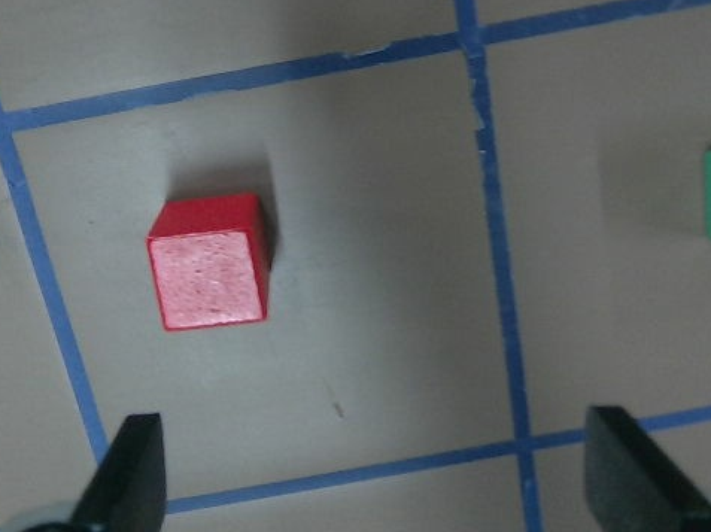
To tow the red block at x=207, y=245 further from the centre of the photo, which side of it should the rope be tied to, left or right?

left

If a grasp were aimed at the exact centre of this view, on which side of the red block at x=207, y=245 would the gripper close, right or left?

right

